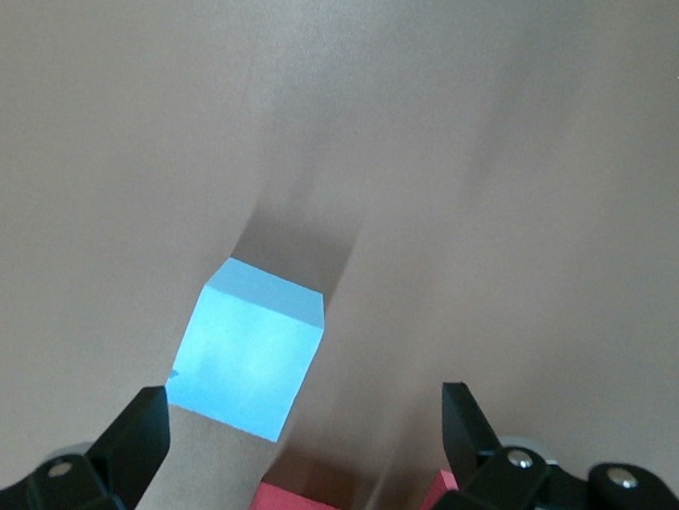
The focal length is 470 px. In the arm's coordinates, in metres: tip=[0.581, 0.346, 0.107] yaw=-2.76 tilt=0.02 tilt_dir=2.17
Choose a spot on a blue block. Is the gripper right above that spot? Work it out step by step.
Blue block: pixel (254, 330)
Going straight down, the gripper lands at: (311, 335)
Offset right in the picture ≈ -0.026 m
Offset up in the picture ≈ 0.004 m
Picture right, in the arm's axes = (cos(yaw), sin(yaw)) = (cos(-2.76), sin(-2.76)) = (-0.928, -0.372)
Picture up, in the arm's axes = (-sin(yaw), cos(yaw)) = (0.372, -0.928)
Move = offset right × picture right + offset up × picture up = -0.026 × (-0.928, -0.372) + 0.004 × (0.372, -0.928) = (0.026, 0.006) m
Goal = tip + move = (0.581, 0.346) + (0.026, 0.006) = (0.607, 0.352) m
Distance to move = √(0.026² + 0.006²) = 0.027 m
Lined up (within 0.02 m)? 0.027 ≥ 0.02, so no
